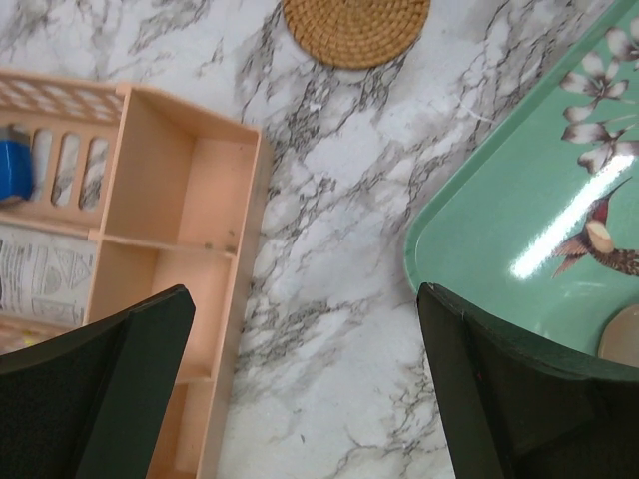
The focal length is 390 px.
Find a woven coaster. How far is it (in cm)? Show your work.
Position in the image: (346, 34)
Edges: (293, 34), (417, 34)
Size in pixels = 417 − 293 = 124 px
Real size ≈ 9.0 cm
Distance = focal length × real size / size in pixels = 390 × 9.0 / 124 = 28.3 cm
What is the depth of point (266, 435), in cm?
28.4
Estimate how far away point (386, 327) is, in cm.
27.9
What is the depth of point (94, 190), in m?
0.300
